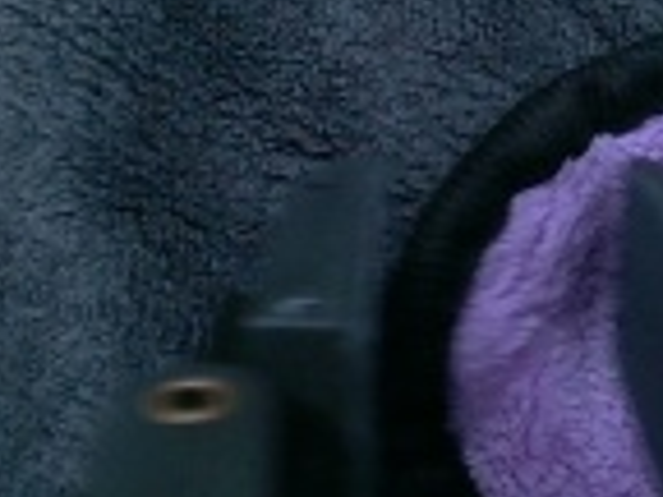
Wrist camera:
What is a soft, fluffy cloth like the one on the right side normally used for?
Wiping or drying things.
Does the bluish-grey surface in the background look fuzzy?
Yes, it looks fuzzy.
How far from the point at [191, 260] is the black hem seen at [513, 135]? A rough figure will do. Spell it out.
Three centimetres
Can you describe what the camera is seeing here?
This is a blurry close-up of a dark, bluish-grey fuzzy surface. On the right, a fluffy purple material sits inside a curved black border. Dark parts, probably the gripper's, stick up from the bottom, and one has a small copper-coloured ring on it.
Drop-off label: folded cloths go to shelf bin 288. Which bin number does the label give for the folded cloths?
Bin 288.
